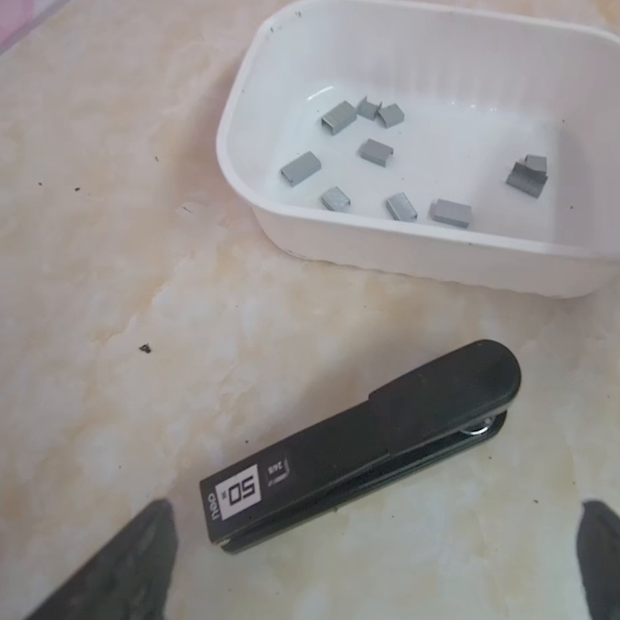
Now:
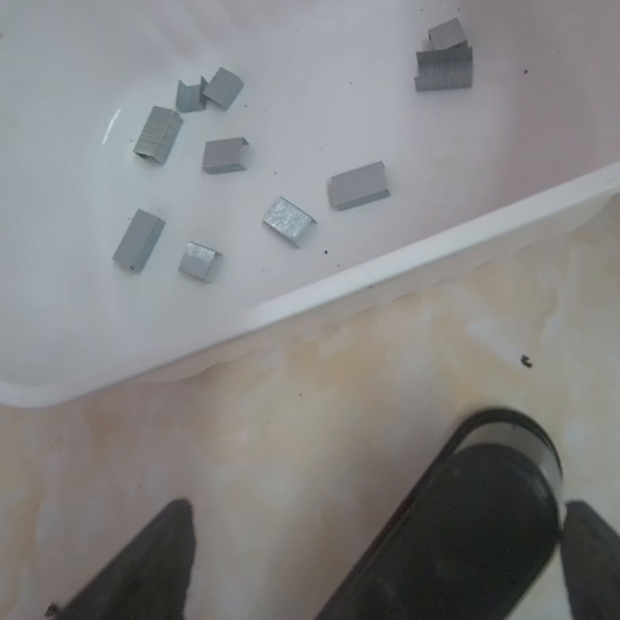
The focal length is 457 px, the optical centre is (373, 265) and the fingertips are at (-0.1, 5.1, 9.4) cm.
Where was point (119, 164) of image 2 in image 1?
[307, 119]
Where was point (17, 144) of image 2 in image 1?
[274, 75]
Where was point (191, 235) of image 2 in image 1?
[337, 182]
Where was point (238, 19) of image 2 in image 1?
[420, 85]
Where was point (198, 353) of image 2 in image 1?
[336, 226]
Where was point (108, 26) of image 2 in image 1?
[351, 45]
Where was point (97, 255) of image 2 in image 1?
[272, 162]
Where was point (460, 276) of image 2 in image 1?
[490, 289]
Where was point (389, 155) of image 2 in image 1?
[475, 207]
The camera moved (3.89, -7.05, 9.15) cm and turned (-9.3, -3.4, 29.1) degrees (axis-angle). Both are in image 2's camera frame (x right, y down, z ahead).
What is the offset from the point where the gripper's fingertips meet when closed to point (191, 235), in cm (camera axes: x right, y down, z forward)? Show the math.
Match in image 1: (337, 182)
Lens distortion: small
With the camera's turn undone = (337, 182) rotated by (9.3, 3.4, -29.1) degrees = (306, 129)
Parallax in x = 306 − 191 = 115 px
Pixels from centre = 306 − 373 = -67 px
Depth = (focal length × move right − pixels from centre × move ahead) / parallax = (457 × 3.89 − (-67) × 9.15) / 115 = (1777.73 − (-613.05)) / 115 = 2390.78 / 115 = 20.8 cm
Right of the camera = (x − centre x) × depth / focal length = (191 − 373) × 20.8 / 457 = -8.3 cm
Down from the camera = (y − centre y) × depth / focal length = (235 − 265) × 20.8 / 457 = -1.4 cm
From the fingertips = (right, down, depth) − fingertips = (-8.3, -1.4, 20.8) − (-0.1, 5.1, 9.4) = (-8.2, -6.5, 11.4) cm
Between the fingers? no
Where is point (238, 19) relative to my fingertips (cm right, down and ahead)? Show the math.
Match in image 1: (420, 85)
Lens distortion: small, but non-square pixels can throw off triangulation
Estimated depth ≈ 21.4 cm
Right of the camera ≈ -6.3 cm
Down from the camera ≈ -10.8 cm
From the fingertips = (right, down, depth) − fingertips = (-6.3, -10.8, 21.4) − (-0.1, 5.1, 9.4) = (-6.2, -15.9, 12.0) cm
Between the fingers? no
